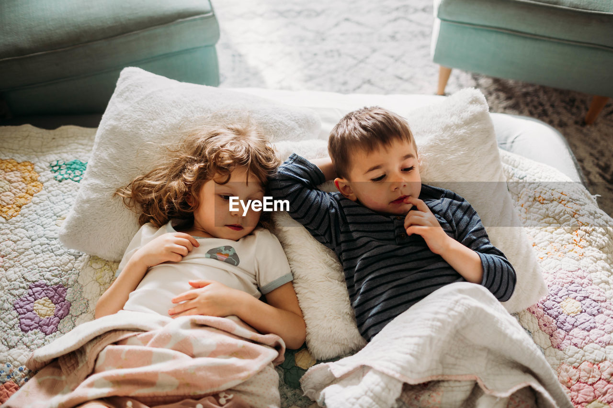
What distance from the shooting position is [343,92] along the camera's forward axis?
1958 millimetres

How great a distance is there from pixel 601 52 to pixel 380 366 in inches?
59.1

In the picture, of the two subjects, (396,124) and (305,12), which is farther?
(305,12)

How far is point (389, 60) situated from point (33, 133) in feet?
5.12

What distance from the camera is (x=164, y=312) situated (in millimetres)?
917

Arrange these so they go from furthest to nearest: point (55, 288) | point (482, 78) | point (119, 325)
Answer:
point (482, 78)
point (55, 288)
point (119, 325)

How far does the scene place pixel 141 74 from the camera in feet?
3.92

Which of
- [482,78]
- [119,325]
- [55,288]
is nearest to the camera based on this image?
[119,325]

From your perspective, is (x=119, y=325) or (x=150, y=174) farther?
(x=150, y=174)

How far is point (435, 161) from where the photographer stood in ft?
3.46

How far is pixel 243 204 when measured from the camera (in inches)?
38.7

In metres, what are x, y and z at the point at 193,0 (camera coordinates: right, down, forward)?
(-0.40, -0.73, 1.50)

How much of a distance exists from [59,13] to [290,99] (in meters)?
0.80

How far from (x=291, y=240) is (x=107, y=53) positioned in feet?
3.12

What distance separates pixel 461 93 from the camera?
110cm

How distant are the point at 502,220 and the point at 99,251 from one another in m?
1.02

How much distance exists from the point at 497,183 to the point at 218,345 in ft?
2.55

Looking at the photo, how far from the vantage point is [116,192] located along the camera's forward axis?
1.06 m

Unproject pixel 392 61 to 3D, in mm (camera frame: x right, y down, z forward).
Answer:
(427, -703, 2068)

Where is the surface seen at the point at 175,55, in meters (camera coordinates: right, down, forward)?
(-0.48, -0.55, 1.54)

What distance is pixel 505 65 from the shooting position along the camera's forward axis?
170 cm

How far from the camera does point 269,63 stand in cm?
209

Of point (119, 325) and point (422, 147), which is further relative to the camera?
point (422, 147)
